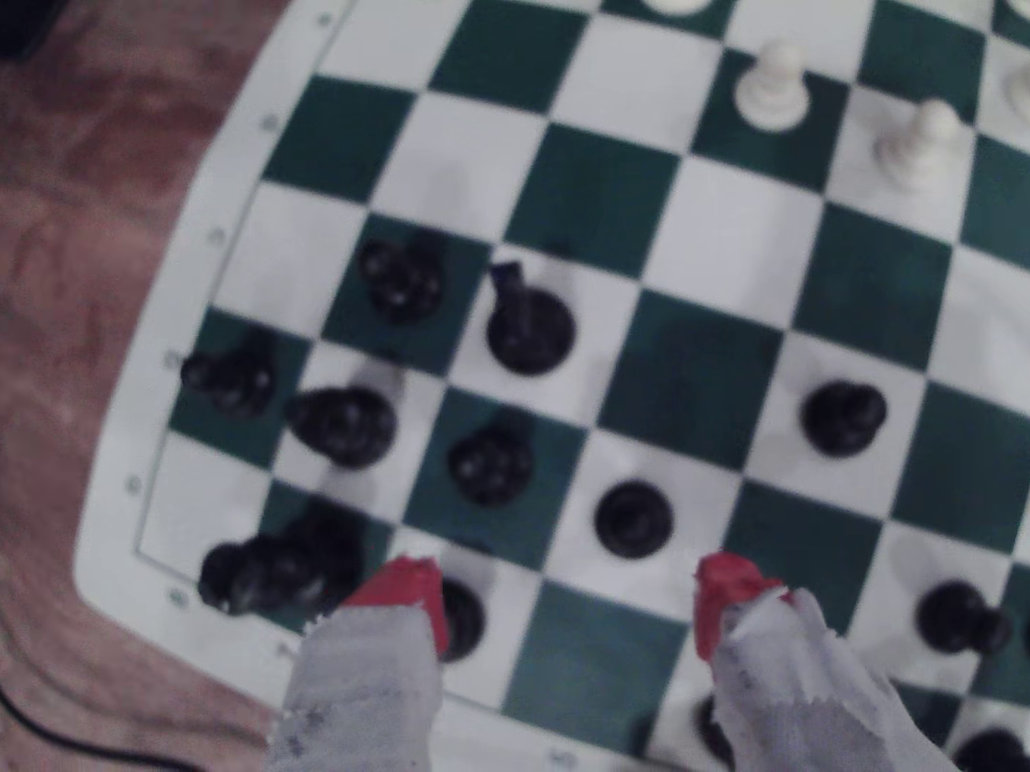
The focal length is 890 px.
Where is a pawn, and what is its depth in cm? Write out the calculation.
Location: (634, 518)
Edges: (605, 548), (661, 492)
Size in the image = √((661 − 605)² + (548 − 492)²) = 79 px
True size ≈ 1.7 cm
Depth = focal length × true size / size in the image = 890 × 1.7 / 79 = 19.2 cm
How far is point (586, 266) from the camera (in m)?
0.211
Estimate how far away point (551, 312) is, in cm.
19.9
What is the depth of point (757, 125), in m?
0.213
